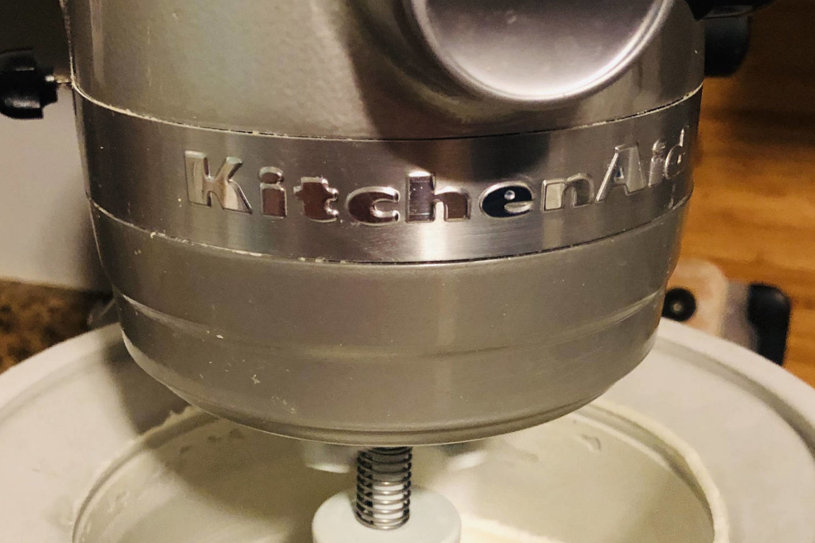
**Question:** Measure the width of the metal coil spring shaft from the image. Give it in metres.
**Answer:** About 0.015 m

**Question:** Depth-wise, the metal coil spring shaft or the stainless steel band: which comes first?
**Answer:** The stainless steel band

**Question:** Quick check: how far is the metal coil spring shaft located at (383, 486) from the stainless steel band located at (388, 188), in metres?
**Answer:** About 0.134 m

